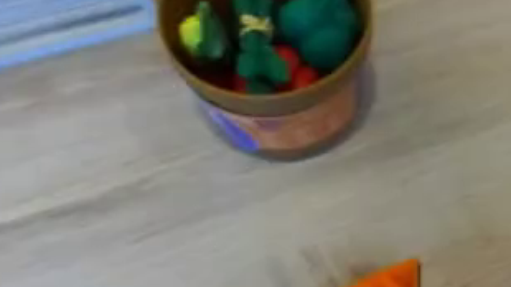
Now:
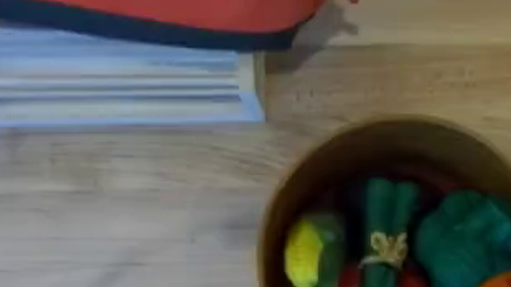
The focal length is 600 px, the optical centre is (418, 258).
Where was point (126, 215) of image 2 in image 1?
[75, 109]
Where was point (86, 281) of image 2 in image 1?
[56, 160]
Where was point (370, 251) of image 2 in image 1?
[243, 25]
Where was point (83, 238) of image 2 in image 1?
[46, 132]
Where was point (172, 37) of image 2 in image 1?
out of view
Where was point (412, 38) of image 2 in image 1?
out of view
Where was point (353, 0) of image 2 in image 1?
out of view
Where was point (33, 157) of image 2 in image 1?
out of view
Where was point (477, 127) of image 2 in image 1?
out of view
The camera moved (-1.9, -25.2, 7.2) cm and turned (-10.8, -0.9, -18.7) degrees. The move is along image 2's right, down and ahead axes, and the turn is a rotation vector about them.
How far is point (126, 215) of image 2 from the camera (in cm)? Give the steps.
In image 1: (75, 109)
Lens distortion: small
Without the rotation = (75, 109) rotated by (10.8, 0.9, 18.7) degrees = (148, -127)
Parallax in y = -127 − 215 = -342 px
Pixels from centre = -127 − 258 = -385 px
Depth = (focal length × move down − pixels from centre × move ahead) ÷ parallax = (600 × (-25.2) − (-385) × 7.2) ÷ (-342) = (-15120 − (-2772)) ÷ (-342) = -12348 ÷ (-342) = 36.1 cm
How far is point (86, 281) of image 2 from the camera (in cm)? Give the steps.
In image 1: (56, 160)
Lens distortion: small
Without the rotation = (56, 160) rotated by (10.8, 0.9, 18.7) degrees = (116, -77)
Parallax in y = -77 − 281 = -358 px
Pixels from centre = -77 − 258 = -335 px
Depth = (focal length × move down − pixels from centre × move ahead) ÷ parallax = (600 × (-25.2) − (-335) × 7.2) ÷ (-358) = (-15120 − (-2412)) ÷ (-358) = -12708 ÷ (-358) = 35.5 cm
